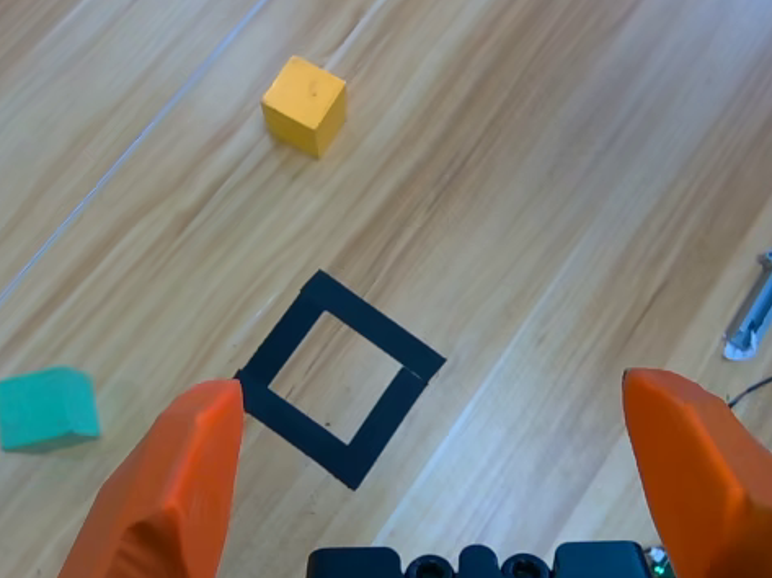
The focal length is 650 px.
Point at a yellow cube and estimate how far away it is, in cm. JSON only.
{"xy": [304, 103], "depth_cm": 40.0}
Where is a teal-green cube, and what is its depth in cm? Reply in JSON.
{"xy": [43, 407], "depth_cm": 35.7}
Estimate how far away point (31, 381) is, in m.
0.36
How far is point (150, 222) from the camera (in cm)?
42.3
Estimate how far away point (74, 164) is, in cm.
42.8
